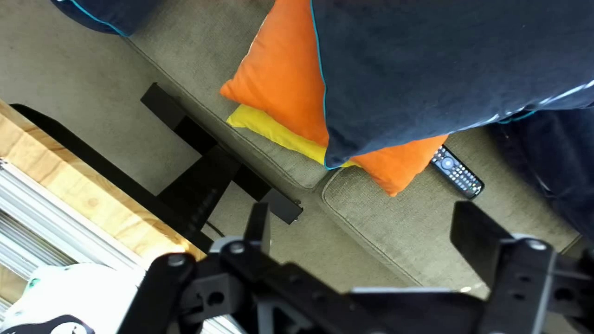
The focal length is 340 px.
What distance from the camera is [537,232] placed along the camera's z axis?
0.796 metres

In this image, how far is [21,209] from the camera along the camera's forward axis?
0.462 metres

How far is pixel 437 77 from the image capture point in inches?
15.25

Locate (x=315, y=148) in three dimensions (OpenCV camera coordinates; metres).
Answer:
(0.031, -0.040, 0.665)

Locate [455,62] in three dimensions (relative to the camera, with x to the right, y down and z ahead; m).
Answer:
(0.173, -0.118, 0.377)

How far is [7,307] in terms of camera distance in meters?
0.486

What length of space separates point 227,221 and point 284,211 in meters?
0.253

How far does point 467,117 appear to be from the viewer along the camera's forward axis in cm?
42.8

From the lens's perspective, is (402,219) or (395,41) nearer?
(395,41)

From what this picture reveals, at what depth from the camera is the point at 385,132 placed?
0.437 metres

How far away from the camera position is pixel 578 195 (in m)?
0.672

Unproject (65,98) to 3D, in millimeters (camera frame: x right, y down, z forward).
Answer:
(-796, -242, 1158)

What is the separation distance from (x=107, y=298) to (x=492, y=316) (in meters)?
0.501

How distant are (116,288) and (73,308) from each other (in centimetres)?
5.5

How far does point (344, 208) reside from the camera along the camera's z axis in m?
0.782

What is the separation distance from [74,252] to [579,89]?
701mm

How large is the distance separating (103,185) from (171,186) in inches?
7.35

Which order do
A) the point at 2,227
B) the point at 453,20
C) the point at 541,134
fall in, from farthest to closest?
the point at 541,134, the point at 2,227, the point at 453,20

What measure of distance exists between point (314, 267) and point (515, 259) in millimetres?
1191

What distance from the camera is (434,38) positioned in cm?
36.5

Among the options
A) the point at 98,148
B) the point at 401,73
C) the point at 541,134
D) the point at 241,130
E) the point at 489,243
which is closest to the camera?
the point at 489,243

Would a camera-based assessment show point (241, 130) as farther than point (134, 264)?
Yes

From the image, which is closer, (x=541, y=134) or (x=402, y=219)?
(x=541, y=134)
